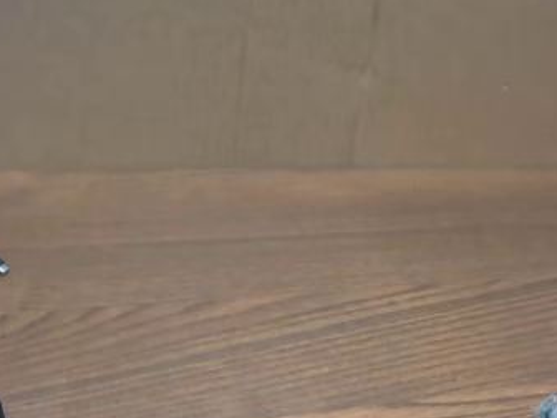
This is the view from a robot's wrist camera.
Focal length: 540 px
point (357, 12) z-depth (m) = 0.600
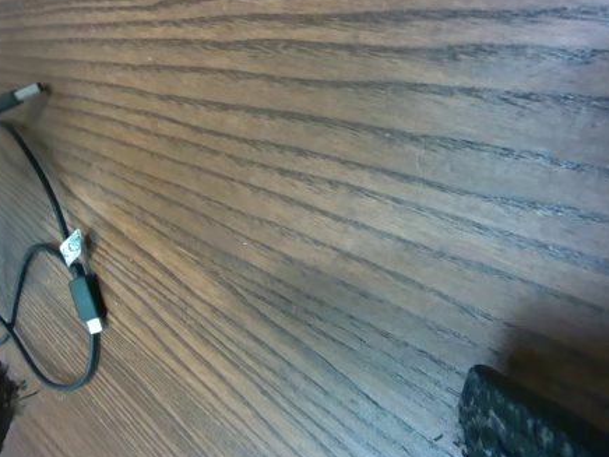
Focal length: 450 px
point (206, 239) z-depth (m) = 0.159
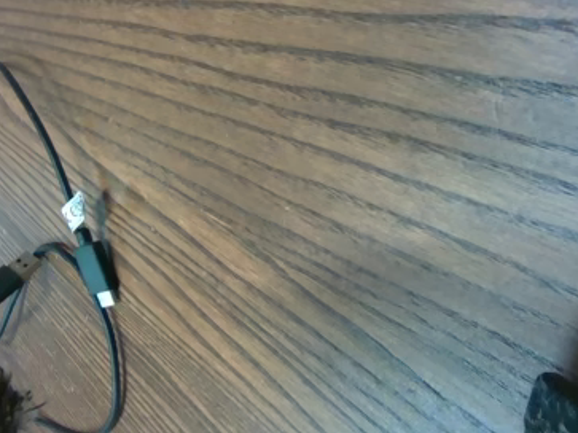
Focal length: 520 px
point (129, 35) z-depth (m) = 0.183
